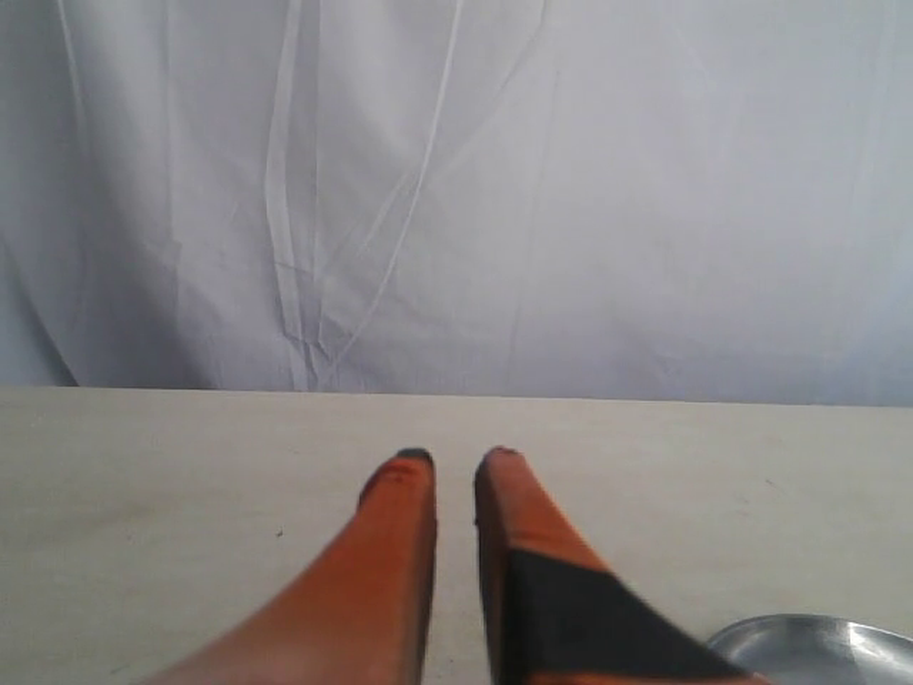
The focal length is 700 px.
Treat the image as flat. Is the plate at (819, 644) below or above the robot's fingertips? below
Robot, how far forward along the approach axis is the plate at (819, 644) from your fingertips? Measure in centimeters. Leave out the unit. 17.0
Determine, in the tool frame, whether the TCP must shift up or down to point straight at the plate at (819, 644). down
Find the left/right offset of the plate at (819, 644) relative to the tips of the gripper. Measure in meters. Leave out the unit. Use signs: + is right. 0.179
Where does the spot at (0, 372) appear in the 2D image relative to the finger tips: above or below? above
